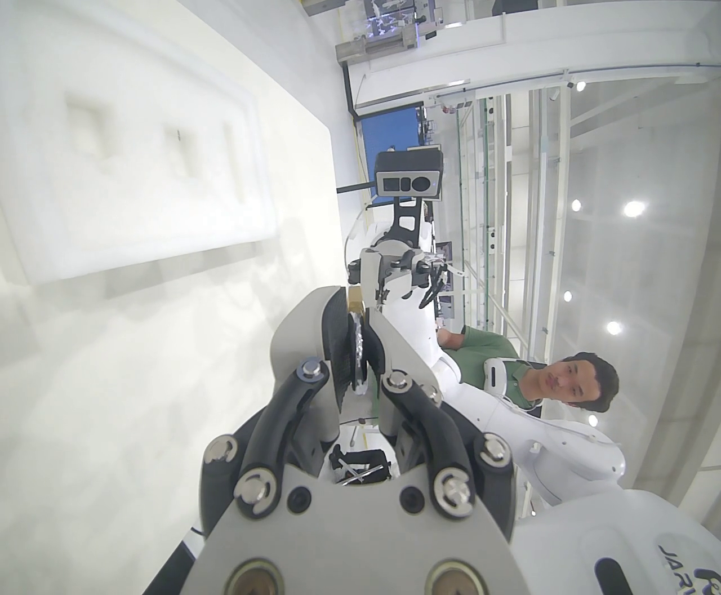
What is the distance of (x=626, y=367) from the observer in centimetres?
311.7

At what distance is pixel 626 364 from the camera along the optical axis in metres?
3.127

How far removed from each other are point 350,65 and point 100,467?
156.04 inches

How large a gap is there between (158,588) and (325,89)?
3.373 meters

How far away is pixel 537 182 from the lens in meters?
3.873

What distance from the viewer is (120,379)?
0.237m

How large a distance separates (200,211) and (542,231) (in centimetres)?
488.1

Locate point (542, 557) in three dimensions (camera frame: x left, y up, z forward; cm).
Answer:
(-19.4, -25.8, 25.3)

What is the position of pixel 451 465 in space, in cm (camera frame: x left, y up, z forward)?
(-2.3, -3.7, 6.3)

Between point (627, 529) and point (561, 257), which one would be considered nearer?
point (627, 529)

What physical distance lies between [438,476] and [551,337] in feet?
17.119

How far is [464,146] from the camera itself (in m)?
4.233

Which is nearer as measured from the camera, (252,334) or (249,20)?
(252,334)

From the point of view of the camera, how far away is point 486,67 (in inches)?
101.99

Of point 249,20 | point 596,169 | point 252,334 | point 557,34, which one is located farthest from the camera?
point 596,169

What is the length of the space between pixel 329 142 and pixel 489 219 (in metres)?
4.598

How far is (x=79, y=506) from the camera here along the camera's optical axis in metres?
0.192

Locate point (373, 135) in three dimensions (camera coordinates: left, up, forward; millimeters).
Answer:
(-225, 2157, 3273)

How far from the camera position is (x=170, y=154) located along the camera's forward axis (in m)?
0.256

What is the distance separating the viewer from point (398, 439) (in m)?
0.088

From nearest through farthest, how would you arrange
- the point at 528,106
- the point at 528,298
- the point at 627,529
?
the point at 627,529, the point at 528,106, the point at 528,298

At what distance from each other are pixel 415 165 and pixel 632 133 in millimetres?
4276

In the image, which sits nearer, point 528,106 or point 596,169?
point 596,169
